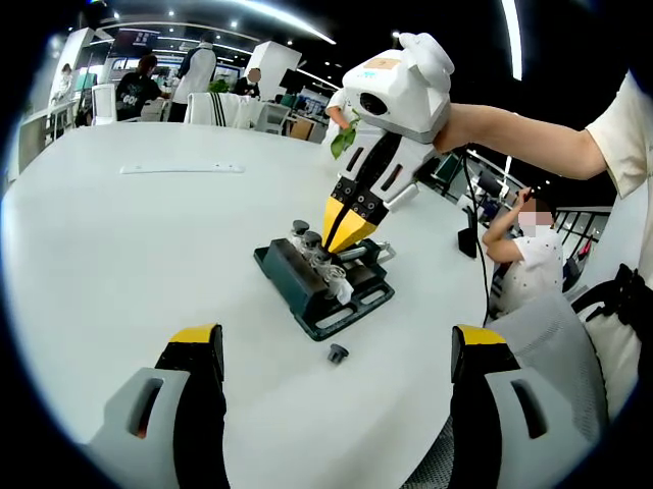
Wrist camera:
From the camera, how far is the rubber stopper @ (x=337, y=352)? Answer in cm. Use a full sentence.
=> Relative to the camera, the rubber stopper @ (x=337, y=352) sits at a depth of 17.7 cm.
Length of the straight line joining the surface at (x=181, y=257) and the rubber stopper @ (x=337, y=352)? Answer in cm. Use a full sentence.
=> The 3D distance between the surface at (x=181, y=257) and the rubber stopper @ (x=337, y=352) comes to 20.1 cm.
Which one's nearer, the surface at (x=181, y=257) or the surface at (x=386, y=328)? Use a full sentence.
=> Comparing the surface at (x=181, y=257) with the surface at (x=386, y=328), the nearer to the camera is the surface at (x=181, y=257).
Distance from camera: which is greater, the surface at (x=422, y=408) or the surface at (x=390, y=96)? Use a full sentence.
=> Of the surface at (x=422, y=408) and the surface at (x=390, y=96), the one with the larger depth is the surface at (x=422, y=408).
What's the distance to the surface at (x=184, y=156) from the camera position? Answer in cm. Use a full sentence.
=> The surface at (x=184, y=156) sits 42.4 cm from the camera.
Order the surface at (x=275, y=249) and the surface at (x=397, y=328) by distance to the camera: which is closest? Use a full sentence.
=> Between the surface at (x=275, y=249) and the surface at (x=397, y=328), the one that comes first in depth is the surface at (x=275, y=249).
